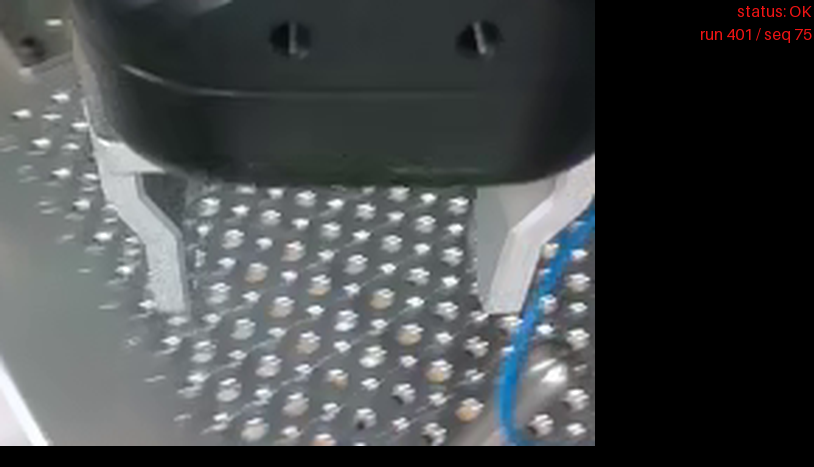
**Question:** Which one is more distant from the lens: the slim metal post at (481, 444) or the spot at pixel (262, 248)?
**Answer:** spot at pixel (262, 248)

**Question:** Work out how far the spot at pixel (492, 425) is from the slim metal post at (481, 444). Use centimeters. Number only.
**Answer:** 1.2

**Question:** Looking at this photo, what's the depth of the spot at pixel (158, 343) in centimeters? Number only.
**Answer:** 35.7

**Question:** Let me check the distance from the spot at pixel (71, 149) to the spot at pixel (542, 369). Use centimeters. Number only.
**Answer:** 27.3

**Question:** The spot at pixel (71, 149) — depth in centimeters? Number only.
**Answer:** 40.5

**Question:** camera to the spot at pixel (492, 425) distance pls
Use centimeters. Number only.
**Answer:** 24.2

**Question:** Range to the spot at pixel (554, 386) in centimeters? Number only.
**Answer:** 19.8

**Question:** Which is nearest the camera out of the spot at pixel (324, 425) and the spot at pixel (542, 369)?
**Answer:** spot at pixel (542, 369)

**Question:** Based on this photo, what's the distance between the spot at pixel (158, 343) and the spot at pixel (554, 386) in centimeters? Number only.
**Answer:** 19.8

